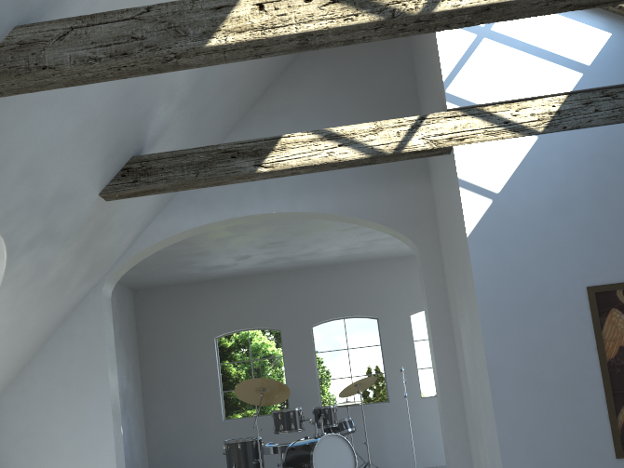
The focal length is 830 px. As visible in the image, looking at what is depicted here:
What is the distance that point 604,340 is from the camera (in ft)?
16.8

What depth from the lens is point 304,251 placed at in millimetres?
10474

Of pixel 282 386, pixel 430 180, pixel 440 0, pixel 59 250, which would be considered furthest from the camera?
pixel 282 386

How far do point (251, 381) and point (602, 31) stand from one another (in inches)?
201

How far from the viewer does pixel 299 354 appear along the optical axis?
1158 centimetres

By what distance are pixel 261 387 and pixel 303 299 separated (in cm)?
283

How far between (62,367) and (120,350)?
4.29 metres

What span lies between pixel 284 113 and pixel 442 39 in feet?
5.59

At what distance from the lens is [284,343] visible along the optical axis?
457 inches

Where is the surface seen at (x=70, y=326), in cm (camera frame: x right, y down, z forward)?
(-196, 75, 657)

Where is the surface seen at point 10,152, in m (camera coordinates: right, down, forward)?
(-1.56, -0.42, 4.21)

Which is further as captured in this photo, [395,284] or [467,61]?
[395,284]

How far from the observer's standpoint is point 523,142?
5.40 m

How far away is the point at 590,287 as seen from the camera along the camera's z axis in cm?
519

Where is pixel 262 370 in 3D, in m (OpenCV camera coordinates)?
(-0.71, 1.95, 11.65)

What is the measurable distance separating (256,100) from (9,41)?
3391 mm

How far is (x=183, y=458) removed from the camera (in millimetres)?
11357

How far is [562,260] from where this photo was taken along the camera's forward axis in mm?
5246

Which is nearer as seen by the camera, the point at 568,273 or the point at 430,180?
the point at 568,273

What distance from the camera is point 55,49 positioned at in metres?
3.54

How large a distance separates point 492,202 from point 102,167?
8.16ft

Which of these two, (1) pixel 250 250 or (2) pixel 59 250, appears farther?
(1) pixel 250 250

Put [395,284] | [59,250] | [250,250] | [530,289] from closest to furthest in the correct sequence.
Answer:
1. [530,289]
2. [59,250]
3. [250,250]
4. [395,284]
